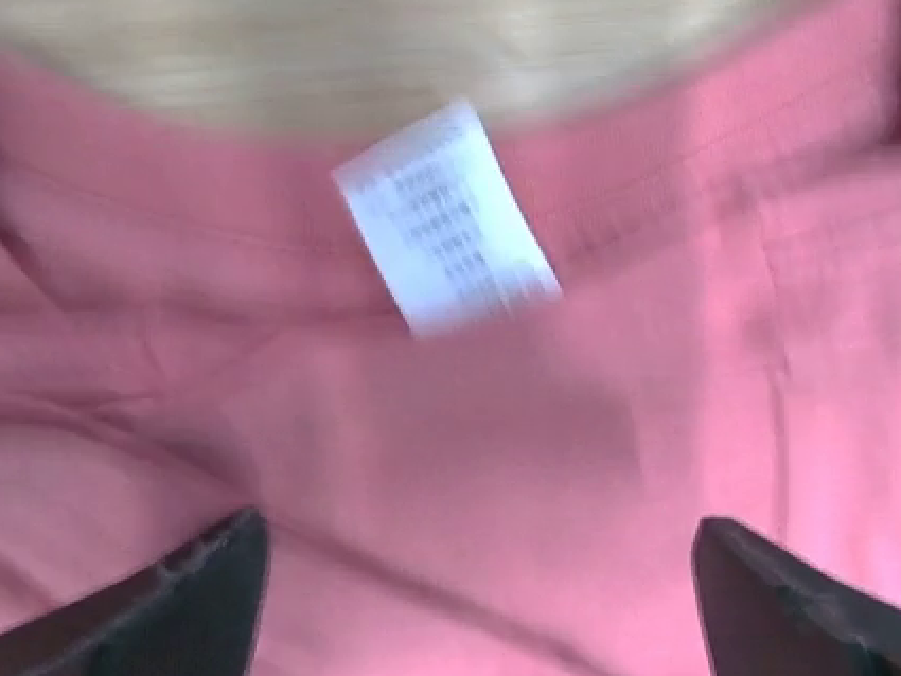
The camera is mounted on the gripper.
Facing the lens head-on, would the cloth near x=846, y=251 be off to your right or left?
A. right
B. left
B
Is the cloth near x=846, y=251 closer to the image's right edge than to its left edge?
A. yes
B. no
A
